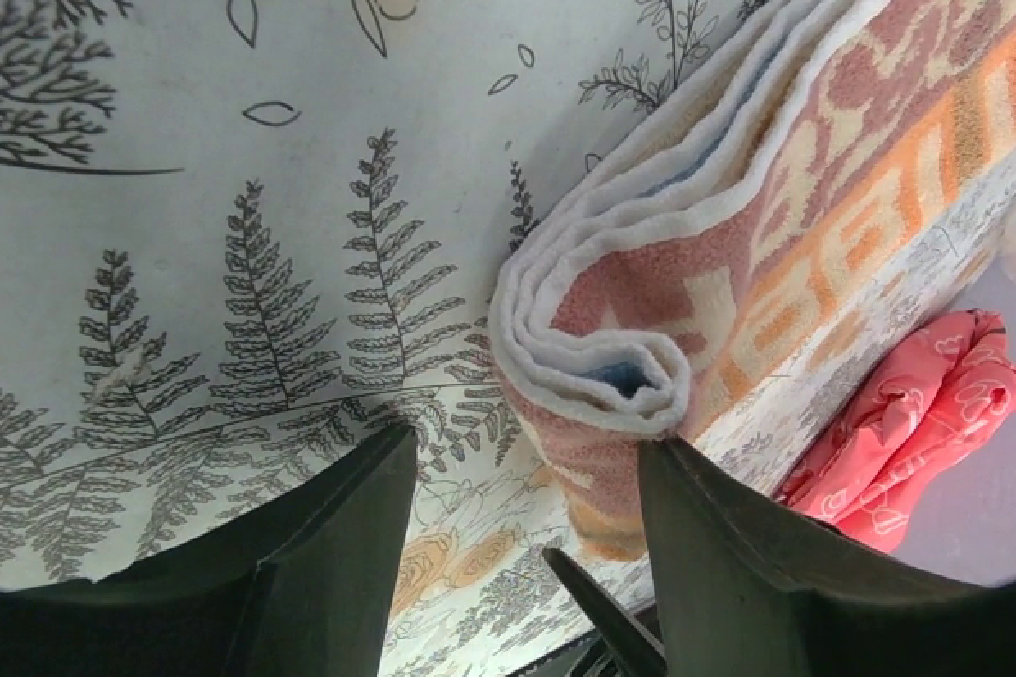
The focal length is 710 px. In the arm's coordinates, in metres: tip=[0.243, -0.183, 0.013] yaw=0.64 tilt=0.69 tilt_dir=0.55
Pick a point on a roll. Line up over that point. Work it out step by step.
Roll: at (598, 349)
Going straight down, the gripper lands at: (517, 429)
Offset right in the picture ≈ 0.015 m
Offset up in the picture ≈ 0.023 m
Picture right, in the arm's axes = (cos(yaw), sin(yaw)) = (cos(0.64), sin(0.64)) = (0.802, 0.597)
Picture up, in the arm's axes = (-sin(yaw), cos(yaw)) = (-0.597, 0.802)
Move = offset right × picture right + offset up × picture up = 0.015 × (0.802, 0.597) + 0.023 × (-0.597, 0.802) = (-0.002, 0.027) m
Goal = tip + move = (0.243, -0.183) + (-0.002, 0.027) = (0.241, -0.156) m
Length of the move = √((-0.002)² + 0.027²) = 0.027 m
Lined up before the move (within 0.02 m)? 0.027 ≥ 0.02, so no
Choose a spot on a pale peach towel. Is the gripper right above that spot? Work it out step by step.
Pale peach towel: at (820, 187)
Going straight down, the gripper lands at: (517, 429)
Offset right in the picture ≈ 0.098 m
Offset up in the picture ≈ 0.012 m
Picture right, in the arm's axes = (cos(yaw), sin(yaw)) = (cos(0.64), sin(0.64)) = (0.802, 0.597)
Picture up, in the arm's axes = (-sin(yaw), cos(yaw)) = (-0.597, 0.802)
Move = offset right × picture right + offset up × picture up = 0.098 × (0.802, 0.597) + 0.012 × (-0.597, 0.802) = (0.071, 0.068) m
Goal = tip + move = (0.243, -0.183) + (0.071, 0.068) = (0.314, -0.115) m
Length of the move = √(0.071² + 0.068²) = 0.098 m
Lined up (within 0.02 m)? 0.098 ≥ 0.02, so no
